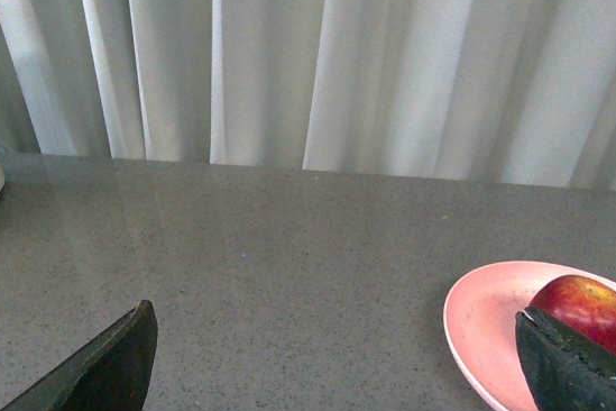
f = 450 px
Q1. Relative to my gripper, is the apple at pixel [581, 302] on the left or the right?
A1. right

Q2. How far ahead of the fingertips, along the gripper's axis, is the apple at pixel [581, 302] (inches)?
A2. 7.9

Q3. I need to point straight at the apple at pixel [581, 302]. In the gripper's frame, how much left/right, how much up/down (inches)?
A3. 8.9 right, then 6.4 down

